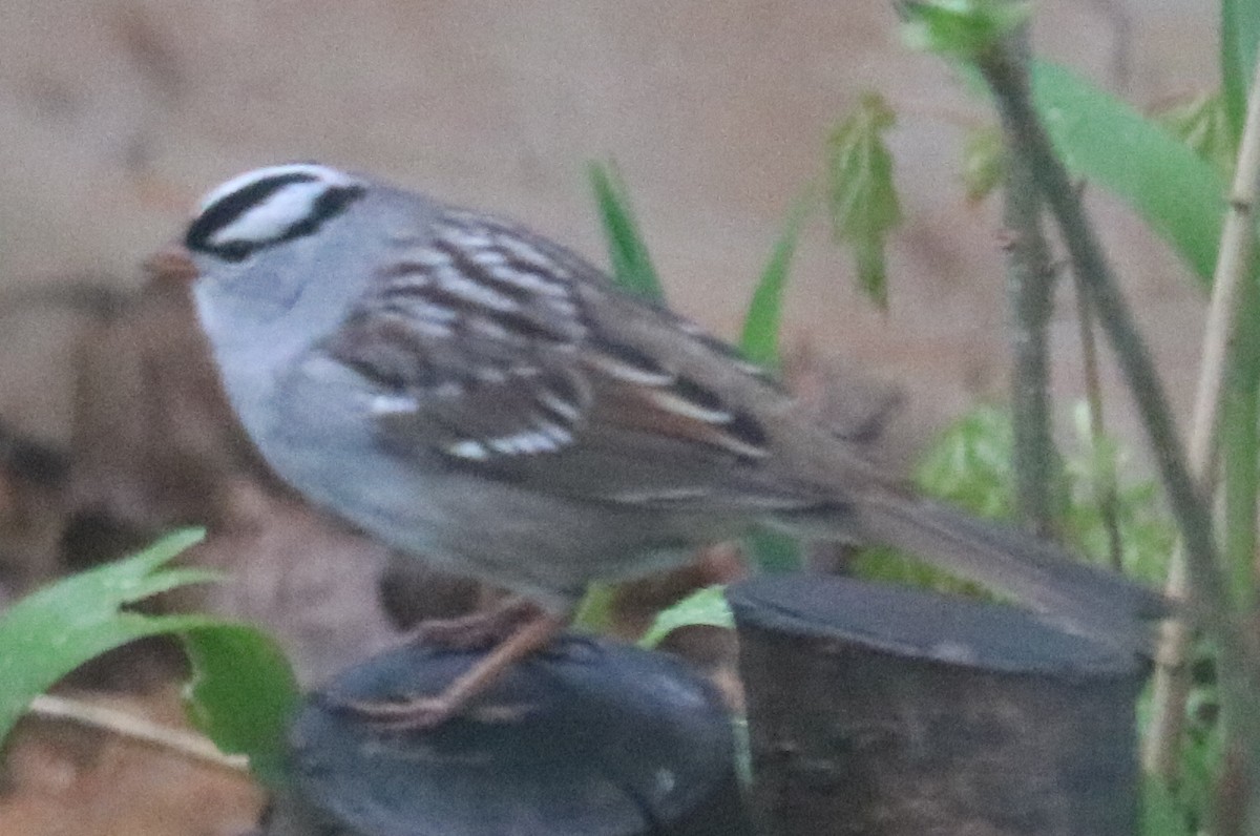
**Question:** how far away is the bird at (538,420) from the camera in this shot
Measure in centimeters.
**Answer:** 41.7 cm.

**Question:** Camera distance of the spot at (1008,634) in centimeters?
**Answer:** Around 39.7 cm.

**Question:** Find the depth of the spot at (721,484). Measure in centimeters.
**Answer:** Close to 41.2 cm.

